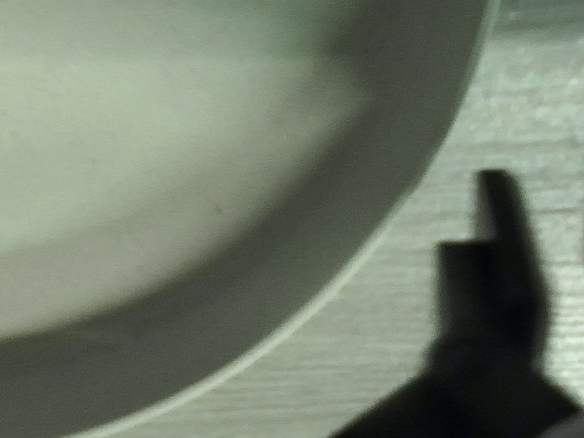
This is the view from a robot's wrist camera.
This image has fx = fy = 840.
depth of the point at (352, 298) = 7.8 inches
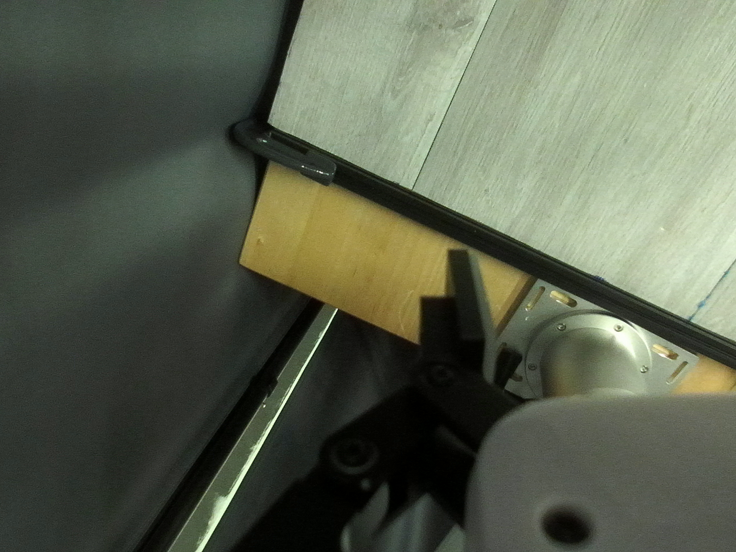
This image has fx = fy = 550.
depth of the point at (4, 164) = 9.5 inches
